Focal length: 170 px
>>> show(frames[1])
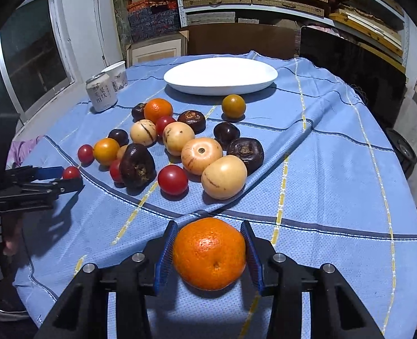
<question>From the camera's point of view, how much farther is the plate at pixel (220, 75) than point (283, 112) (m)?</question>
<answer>0.122m.</answer>
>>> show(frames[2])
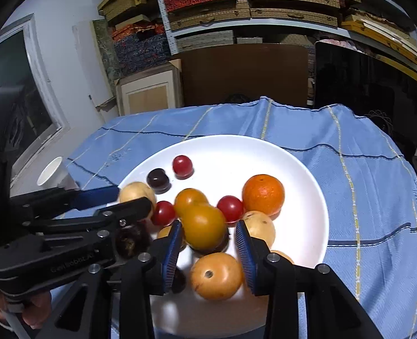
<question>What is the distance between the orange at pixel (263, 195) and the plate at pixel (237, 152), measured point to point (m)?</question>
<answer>0.102m.</answer>
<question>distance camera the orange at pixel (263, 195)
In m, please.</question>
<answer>0.159m.</answer>
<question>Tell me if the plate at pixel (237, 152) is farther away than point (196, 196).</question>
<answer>Yes.</answer>
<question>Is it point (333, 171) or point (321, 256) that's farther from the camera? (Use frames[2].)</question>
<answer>Point (333, 171).</answer>
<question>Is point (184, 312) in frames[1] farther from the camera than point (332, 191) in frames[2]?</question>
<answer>No.</answer>
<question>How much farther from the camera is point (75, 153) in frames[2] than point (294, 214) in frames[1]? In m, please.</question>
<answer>0.267m.</answer>
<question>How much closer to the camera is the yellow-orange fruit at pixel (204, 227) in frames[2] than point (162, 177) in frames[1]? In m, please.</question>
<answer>0.041m.</answer>
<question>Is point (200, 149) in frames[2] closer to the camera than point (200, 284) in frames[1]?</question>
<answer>No.</answer>
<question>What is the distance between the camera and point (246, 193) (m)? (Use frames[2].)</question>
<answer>0.170m.</answer>
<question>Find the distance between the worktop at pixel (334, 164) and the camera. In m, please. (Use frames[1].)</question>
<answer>0.182m.</answer>
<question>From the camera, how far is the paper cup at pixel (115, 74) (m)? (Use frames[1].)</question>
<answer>0.368m.</answer>
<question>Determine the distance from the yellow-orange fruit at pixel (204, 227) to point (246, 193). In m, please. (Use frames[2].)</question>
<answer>0.065m.</answer>
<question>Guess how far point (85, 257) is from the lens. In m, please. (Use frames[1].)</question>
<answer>0.128m.</answer>
